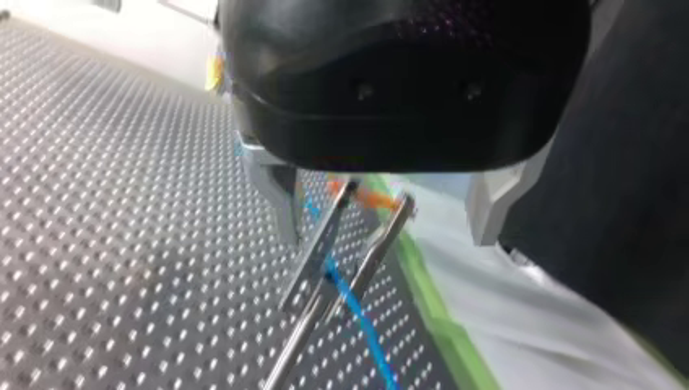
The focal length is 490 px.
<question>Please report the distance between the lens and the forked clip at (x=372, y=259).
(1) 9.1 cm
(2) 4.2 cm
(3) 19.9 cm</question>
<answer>3</answer>
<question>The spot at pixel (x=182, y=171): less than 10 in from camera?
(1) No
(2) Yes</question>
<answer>1</answer>
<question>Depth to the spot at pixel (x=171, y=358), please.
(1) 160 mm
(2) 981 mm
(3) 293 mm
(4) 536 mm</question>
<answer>3</answer>
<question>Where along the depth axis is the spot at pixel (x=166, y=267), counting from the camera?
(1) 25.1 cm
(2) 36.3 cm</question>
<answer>2</answer>
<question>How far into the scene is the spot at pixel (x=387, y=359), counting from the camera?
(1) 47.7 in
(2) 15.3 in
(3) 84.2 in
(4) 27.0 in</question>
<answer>2</answer>
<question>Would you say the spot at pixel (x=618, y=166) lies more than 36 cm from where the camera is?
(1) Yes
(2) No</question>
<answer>1</answer>
